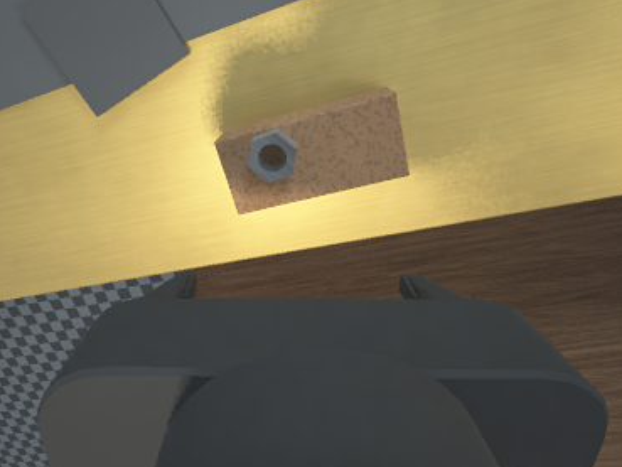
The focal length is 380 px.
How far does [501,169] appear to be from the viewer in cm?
27.0

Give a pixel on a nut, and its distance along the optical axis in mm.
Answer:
(267,167), 221 mm

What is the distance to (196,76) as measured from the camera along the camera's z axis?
9.35 inches

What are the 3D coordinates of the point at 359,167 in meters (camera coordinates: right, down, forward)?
(0.028, -0.040, 0.231)

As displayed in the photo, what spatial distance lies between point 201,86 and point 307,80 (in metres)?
0.069

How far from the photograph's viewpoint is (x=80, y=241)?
0.290 meters

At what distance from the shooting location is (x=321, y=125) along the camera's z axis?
8.62 inches

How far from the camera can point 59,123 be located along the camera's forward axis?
0.815ft

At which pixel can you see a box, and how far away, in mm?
[324,150], 226 mm

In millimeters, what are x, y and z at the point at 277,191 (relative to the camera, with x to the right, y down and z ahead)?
(-22, -27, 236)

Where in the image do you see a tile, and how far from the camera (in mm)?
(103, 24), 216 mm

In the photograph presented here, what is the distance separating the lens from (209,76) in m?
0.238

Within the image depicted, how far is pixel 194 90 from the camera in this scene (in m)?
0.241

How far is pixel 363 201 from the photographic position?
279 mm
